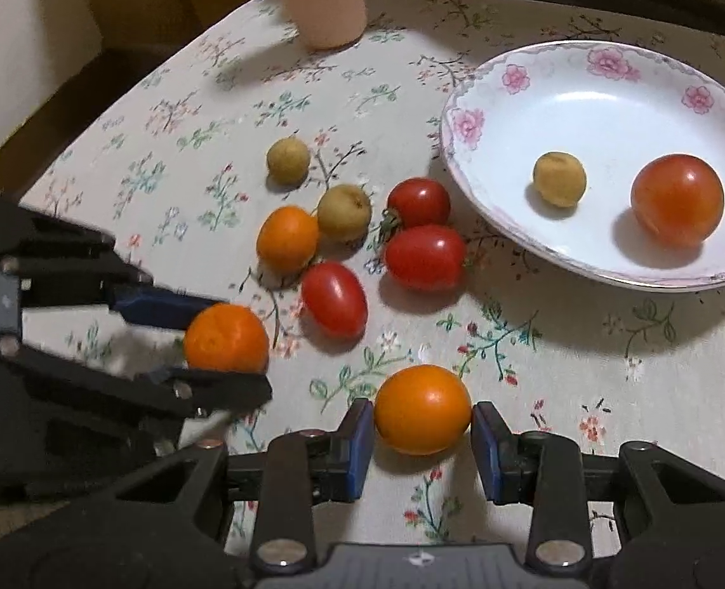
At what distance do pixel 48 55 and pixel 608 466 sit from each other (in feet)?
3.81

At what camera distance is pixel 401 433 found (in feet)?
0.46

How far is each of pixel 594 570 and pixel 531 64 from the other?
0.27 meters

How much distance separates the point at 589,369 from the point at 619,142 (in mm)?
133

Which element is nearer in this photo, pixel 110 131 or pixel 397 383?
pixel 397 383

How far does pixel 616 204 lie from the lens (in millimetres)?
201

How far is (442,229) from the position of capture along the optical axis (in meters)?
0.19

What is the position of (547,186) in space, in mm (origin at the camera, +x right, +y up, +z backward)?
(82, 49, -197)

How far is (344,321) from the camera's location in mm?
190

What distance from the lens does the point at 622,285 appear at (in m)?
0.15

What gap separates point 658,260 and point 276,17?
393 mm

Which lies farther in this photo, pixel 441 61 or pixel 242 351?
pixel 441 61

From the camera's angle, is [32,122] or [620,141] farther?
[32,122]

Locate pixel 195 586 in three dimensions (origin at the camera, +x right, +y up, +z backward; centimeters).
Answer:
(-2.1, -3.4, -4.6)

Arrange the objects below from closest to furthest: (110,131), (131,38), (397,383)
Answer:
1. (397,383)
2. (110,131)
3. (131,38)

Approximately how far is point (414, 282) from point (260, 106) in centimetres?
19.8

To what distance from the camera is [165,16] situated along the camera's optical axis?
2.146 ft

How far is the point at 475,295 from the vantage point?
0.20 metres

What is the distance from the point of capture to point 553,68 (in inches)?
9.49

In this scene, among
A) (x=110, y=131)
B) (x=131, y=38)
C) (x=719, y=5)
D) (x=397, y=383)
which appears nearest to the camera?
(x=397, y=383)

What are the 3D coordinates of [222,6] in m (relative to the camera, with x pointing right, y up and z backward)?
(-0.240, 0.461, -0.643)

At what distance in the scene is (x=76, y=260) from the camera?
0.16 m

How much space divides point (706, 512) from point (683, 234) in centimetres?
14.8
